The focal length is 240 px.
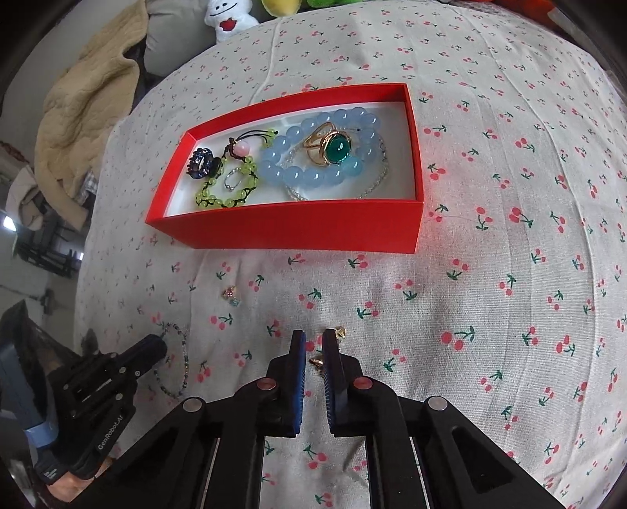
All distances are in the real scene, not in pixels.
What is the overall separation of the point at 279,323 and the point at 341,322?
0.040m

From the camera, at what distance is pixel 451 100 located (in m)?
0.140

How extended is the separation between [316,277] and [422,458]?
11.3cm

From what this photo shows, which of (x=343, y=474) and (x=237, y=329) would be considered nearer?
(x=343, y=474)

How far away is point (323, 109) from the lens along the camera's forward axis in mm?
132

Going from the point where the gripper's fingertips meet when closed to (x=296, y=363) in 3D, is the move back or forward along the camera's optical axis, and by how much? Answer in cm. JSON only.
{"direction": "back", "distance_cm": 3.6}

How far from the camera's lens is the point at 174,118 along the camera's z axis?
288mm

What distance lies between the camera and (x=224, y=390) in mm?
147

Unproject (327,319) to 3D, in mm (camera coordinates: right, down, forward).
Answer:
(8, 26, 139)

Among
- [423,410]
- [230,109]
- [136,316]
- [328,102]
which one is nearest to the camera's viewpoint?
[423,410]

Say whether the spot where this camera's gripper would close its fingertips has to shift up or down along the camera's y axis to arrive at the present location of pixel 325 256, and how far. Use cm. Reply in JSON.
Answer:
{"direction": "up", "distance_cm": 4.8}

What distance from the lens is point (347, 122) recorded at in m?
0.125

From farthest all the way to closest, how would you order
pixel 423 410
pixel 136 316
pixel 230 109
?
pixel 230 109, pixel 136 316, pixel 423 410

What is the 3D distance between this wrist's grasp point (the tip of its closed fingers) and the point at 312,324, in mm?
14

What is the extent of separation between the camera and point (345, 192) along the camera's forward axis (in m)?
0.120

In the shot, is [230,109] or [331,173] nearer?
[331,173]

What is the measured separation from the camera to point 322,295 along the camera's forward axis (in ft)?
0.468

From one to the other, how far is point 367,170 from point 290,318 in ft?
0.318

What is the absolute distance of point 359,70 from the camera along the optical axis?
0.582 feet

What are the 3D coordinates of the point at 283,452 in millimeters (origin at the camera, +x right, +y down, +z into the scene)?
(-20, 110, 120)

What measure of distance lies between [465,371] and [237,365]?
14.1 centimetres

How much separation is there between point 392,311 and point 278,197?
90 millimetres

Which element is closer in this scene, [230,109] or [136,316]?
[136,316]

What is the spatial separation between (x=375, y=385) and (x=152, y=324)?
20.5 cm

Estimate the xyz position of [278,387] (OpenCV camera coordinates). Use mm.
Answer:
(-13, 39, 77)

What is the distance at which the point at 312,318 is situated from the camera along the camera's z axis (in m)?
0.142

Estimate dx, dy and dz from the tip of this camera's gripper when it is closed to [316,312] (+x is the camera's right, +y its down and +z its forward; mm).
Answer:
(0, -15, 13)
